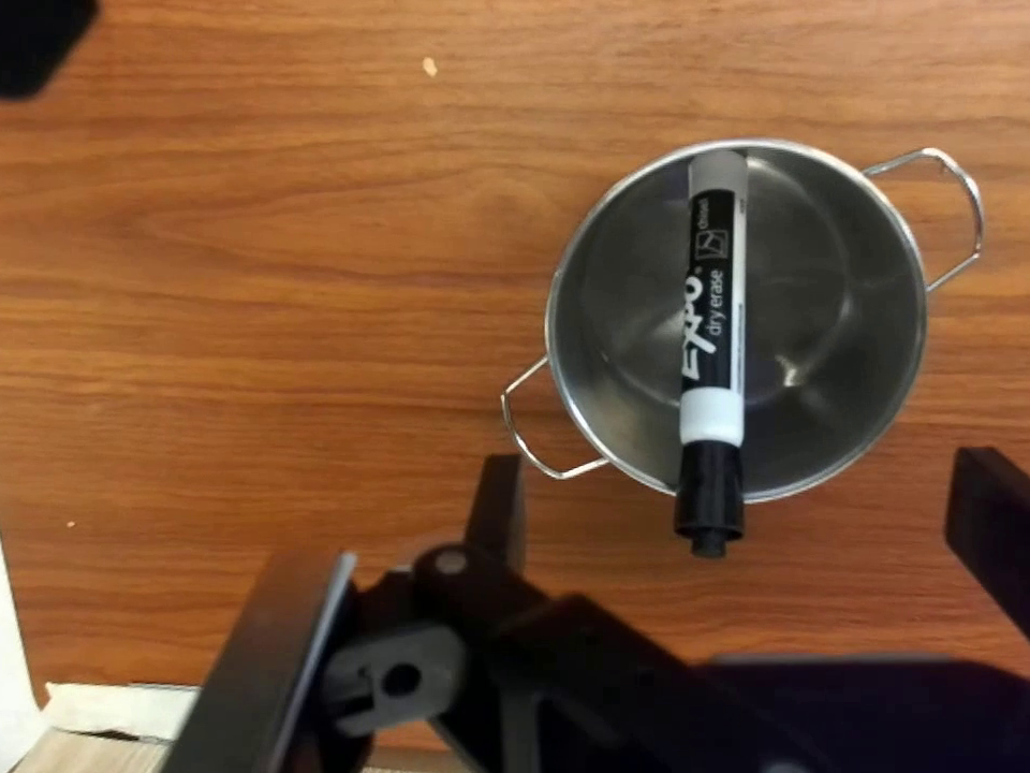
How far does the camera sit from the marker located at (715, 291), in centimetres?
Around 20.9 centimetres.
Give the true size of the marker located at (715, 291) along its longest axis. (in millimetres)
Around 103 millimetres.
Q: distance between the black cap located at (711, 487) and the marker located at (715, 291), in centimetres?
Around 5.3 centimetres.
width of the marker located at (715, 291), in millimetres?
Around 16 millimetres.
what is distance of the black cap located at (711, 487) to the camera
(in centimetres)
Around 19.1 centimetres.
